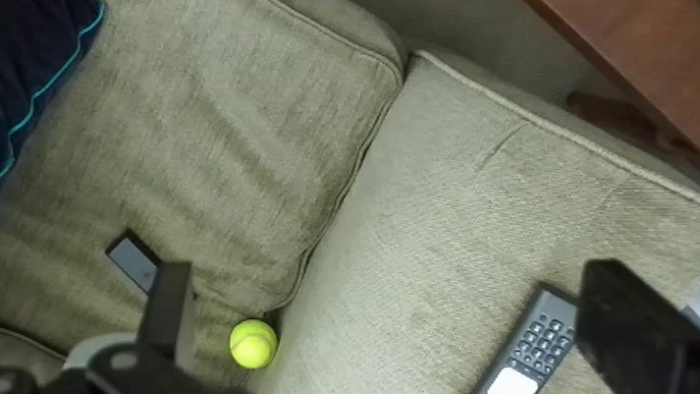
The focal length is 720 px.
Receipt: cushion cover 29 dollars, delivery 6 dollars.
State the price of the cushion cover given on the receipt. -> The cushion cover cost 29 dollars.
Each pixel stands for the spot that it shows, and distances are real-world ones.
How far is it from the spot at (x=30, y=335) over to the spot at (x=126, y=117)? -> About 0.225 m.
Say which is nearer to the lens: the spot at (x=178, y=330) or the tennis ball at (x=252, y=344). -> The spot at (x=178, y=330).
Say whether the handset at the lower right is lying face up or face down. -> The handset is lying face up.
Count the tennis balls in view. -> One tennis ball.
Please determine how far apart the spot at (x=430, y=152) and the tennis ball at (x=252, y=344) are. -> About 0.224 m.
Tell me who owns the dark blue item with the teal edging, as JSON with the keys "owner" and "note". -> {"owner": null, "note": "The photo can't show who owns it."}
